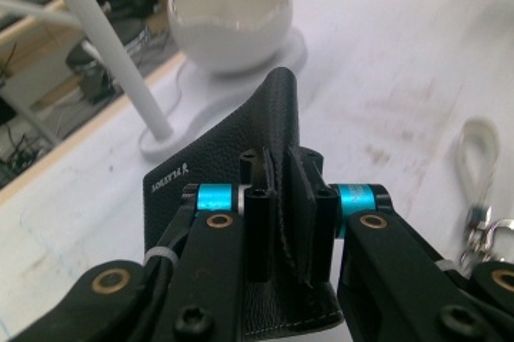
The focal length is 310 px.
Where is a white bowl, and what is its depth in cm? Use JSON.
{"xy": [229, 32], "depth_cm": 29.8}
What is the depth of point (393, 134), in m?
0.248
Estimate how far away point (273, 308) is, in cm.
9.9
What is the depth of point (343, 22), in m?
0.407
